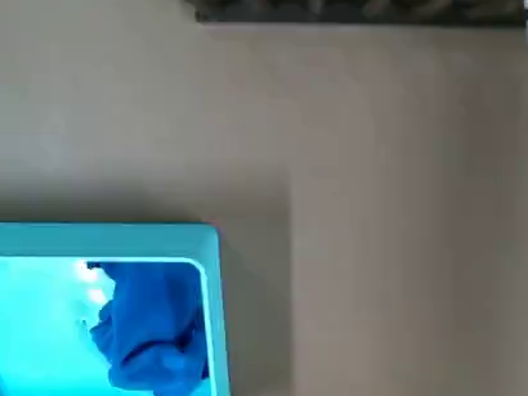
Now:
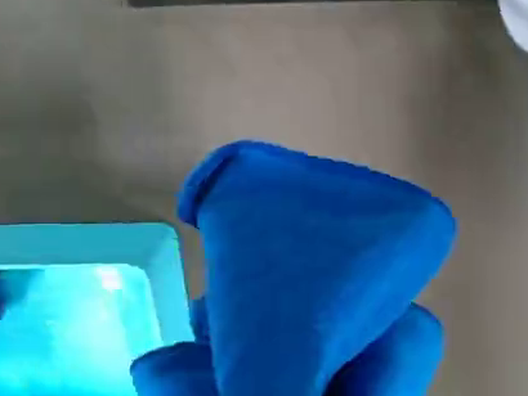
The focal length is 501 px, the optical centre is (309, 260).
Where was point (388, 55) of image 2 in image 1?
[427, 77]
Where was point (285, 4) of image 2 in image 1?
[338, 27]
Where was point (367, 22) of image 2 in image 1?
[411, 47]
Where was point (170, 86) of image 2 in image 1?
[226, 97]
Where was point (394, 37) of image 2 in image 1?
[434, 62]
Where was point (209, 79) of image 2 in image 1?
[263, 91]
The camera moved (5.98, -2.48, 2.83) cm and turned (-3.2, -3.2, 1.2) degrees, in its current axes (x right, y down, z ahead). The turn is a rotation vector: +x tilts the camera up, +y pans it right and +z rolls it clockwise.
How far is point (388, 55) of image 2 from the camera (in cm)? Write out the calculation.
Same point in image 1: (427, 77)
Lens distortion: small
Without the rotation = (427, 77) rotated by (3.2, 3.2, -1.2) degrees = (456, 39)
Shift in x = 456 - 388 = 68 px
Pixels from centre = 456 - 309 = 147 px
Depth = (focal length · move right - pixels from centre · move ahead) / shift = (501 · 5.98 - 147 · 2.83) / 68 = (2995.98 - 416.01) / 68 = 2579.97 / 68 = 37.9 cm
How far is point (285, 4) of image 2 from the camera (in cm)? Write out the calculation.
Same point in image 1: (338, 27)
Lens distortion: small
Without the rotation = (338, 27) rotated by (3.2, 3.2, -1.2) degrees = (362, -10)
Shift in x = 362 - 285 = 77 px
Pixels from centre = 362 - 309 = 53 px
Depth = (focal length · move right - pixels from centre · move ahead) / shift = (501 · 5.98 - 53 · 2.83) / 77 = (2995.98 - 149.99) / 77 = 2845.99 / 77 = 37.0 cm
